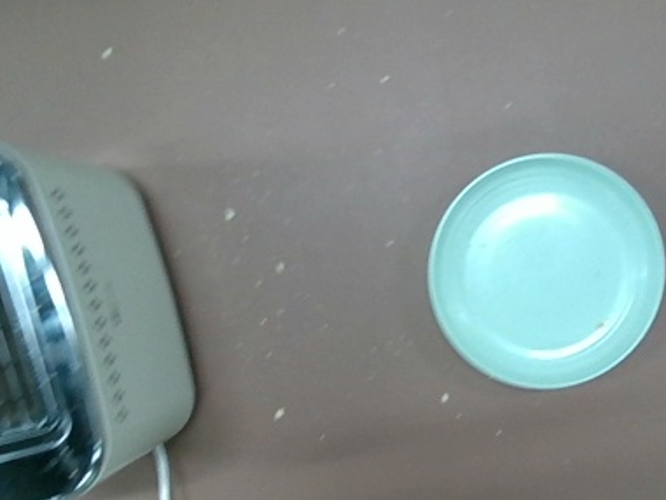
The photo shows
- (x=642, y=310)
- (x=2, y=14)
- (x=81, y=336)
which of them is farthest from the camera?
(x=2, y=14)

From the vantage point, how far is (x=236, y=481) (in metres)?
0.624

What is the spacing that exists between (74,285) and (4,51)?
0.969 feet

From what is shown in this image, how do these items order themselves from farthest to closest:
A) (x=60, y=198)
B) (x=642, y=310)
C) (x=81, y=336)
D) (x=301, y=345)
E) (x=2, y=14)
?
1. (x=2, y=14)
2. (x=301, y=345)
3. (x=642, y=310)
4. (x=60, y=198)
5. (x=81, y=336)

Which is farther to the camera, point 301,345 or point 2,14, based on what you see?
point 2,14

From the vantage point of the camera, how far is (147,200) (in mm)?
637

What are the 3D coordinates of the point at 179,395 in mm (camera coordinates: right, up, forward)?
(-128, -124, 583)

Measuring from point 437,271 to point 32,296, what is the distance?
0.304 meters

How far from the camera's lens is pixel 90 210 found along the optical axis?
531 millimetres

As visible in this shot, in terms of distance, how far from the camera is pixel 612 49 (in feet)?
1.852

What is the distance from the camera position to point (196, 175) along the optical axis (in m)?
0.630

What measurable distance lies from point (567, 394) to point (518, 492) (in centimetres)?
10.0

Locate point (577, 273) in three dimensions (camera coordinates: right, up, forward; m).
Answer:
(0.211, -0.020, 0.563)

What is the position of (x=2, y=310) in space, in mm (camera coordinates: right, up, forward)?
(-216, -41, 478)

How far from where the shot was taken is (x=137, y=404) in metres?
0.509

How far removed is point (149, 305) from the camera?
0.574 m

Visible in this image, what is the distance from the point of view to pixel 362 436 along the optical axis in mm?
603

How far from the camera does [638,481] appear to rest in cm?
55.8

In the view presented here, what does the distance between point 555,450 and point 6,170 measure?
0.474 metres

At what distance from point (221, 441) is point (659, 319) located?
0.409 m

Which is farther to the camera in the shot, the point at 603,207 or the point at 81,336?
the point at 603,207

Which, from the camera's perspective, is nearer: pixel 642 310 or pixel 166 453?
pixel 642 310

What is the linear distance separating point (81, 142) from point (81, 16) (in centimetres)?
10.9
